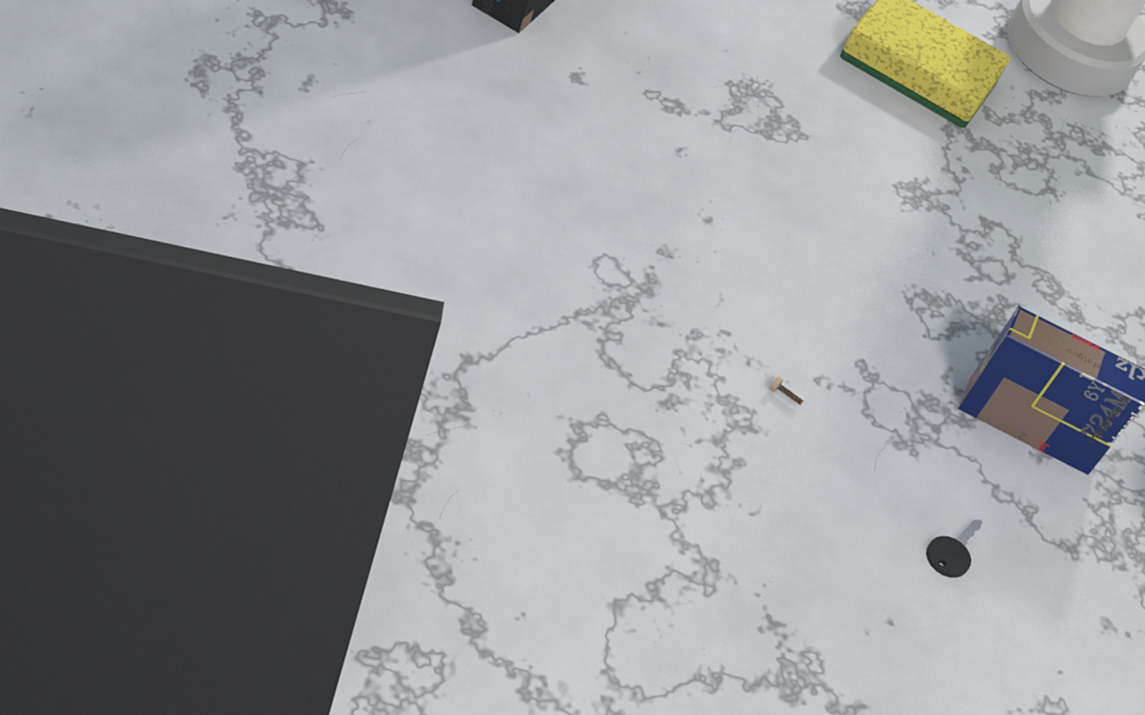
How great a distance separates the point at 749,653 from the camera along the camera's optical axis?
961 mm

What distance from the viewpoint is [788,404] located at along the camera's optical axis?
3.538 ft

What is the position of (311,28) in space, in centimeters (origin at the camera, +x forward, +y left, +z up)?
(118.5, 17.2, 21.8)

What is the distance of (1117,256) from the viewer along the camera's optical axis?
123.4 cm

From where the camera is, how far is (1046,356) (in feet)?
3.448

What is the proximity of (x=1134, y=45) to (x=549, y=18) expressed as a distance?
0.443 meters

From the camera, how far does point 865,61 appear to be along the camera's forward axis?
1.288 m

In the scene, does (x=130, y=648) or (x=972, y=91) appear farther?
(x=972, y=91)

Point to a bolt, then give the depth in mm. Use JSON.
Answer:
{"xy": [784, 390], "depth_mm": 1077}

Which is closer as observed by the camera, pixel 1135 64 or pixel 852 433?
pixel 852 433

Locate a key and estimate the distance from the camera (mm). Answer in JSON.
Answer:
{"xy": [952, 552], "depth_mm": 1033}

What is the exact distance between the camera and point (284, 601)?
63.3 centimetres

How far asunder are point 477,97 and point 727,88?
0.184 meters

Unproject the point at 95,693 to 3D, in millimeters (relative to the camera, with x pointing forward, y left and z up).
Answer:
(694, 185, -130)

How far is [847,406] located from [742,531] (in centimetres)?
12.6

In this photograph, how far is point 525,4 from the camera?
1211 millimetres

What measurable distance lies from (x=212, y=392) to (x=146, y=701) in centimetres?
20.3

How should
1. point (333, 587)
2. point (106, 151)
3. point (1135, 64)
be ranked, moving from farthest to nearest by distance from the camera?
1. point (1135, 64)
2. point (106, 151)
3. point (333, 587)

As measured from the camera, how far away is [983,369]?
1.080m
